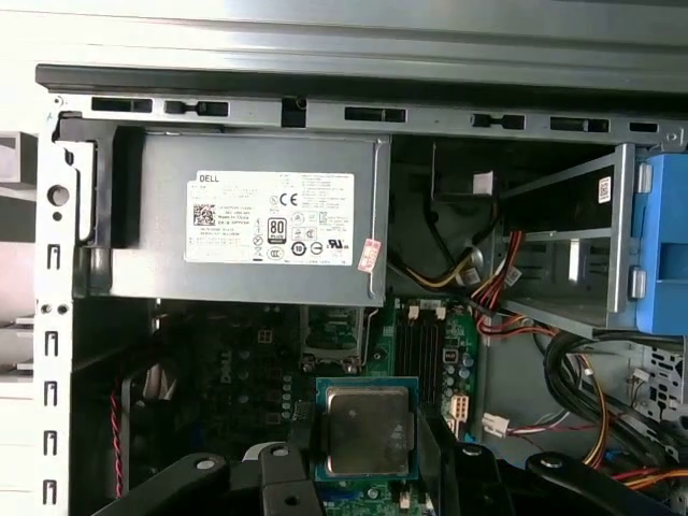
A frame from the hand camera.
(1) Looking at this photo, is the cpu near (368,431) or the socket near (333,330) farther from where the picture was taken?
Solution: socket
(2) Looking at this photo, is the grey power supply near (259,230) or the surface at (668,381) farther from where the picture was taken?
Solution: surface at (668,381)
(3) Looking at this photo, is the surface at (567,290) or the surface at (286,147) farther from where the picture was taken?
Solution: surface at (567,290)
